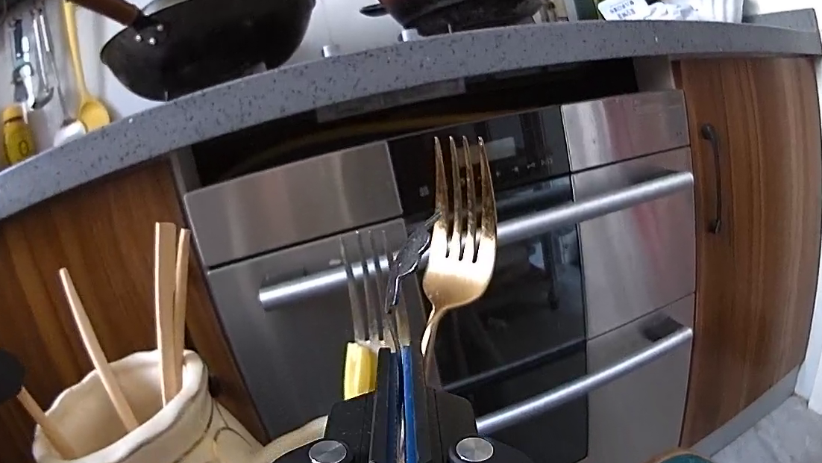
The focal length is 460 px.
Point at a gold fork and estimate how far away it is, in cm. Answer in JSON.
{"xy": [460, 264], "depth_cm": 16.3}
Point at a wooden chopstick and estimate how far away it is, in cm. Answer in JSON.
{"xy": [33, 409], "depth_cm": 13.0}
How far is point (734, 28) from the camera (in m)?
0.457
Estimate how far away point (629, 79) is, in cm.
56.4
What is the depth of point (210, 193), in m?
0.402
